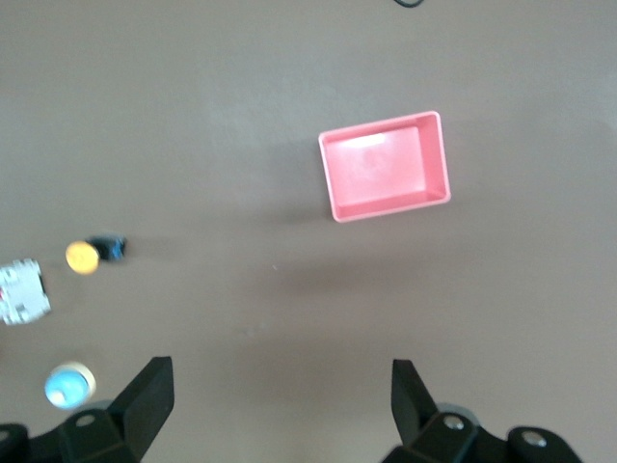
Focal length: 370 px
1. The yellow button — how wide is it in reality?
About 1.6 inches.
